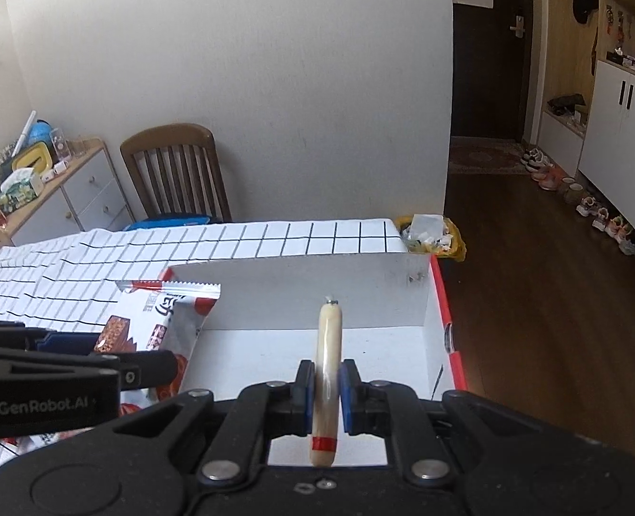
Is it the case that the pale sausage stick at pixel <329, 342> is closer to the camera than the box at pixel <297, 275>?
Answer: Yes.
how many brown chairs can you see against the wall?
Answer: there is one brown chair.
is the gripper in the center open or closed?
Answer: closed around an object
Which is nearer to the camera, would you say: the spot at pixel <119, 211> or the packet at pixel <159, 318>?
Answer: The packet at pixel <159, 318>.
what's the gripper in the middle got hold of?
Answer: a pale sausage-like stick
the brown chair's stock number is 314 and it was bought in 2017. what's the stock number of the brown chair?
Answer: the brown chair's stock number is 314.
